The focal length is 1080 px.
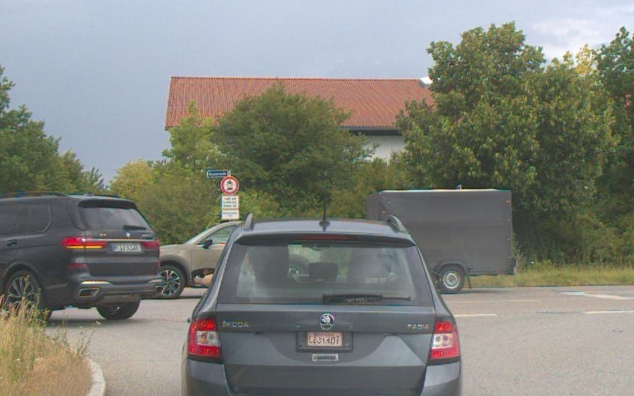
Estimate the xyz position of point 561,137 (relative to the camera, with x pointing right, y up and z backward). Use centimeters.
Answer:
(815, 192, -3576)

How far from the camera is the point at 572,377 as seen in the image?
33.0ft

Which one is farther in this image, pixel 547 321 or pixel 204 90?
pixel 204 90

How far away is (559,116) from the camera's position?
36252mm

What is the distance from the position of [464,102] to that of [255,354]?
1245 inches

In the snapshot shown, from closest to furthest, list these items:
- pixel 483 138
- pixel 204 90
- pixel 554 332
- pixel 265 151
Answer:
1. pixel 554 332
2. pixel 483 138
3. pixel 265 151
4. pixel 204 90

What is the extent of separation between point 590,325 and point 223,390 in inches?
389

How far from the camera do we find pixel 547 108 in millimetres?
35535

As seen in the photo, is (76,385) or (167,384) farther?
(167,384)

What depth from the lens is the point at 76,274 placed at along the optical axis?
1497 cm

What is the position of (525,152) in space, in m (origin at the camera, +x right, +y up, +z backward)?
(6.87, 1.44, -35.44)

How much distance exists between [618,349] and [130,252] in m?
6.99

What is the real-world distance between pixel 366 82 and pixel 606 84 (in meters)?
22.5

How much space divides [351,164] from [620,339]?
3021 centimetres

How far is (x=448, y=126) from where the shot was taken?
35.7m

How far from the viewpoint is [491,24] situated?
37720mm

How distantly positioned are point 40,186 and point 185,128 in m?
17.9

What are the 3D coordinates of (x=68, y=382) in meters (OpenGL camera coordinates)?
(-1.93, -1.37, -8.51)

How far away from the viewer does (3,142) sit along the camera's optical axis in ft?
160

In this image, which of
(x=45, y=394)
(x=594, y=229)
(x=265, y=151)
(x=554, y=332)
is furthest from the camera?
(x=265, y=151)

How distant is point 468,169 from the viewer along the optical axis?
35548mm

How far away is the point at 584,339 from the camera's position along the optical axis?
13.0m
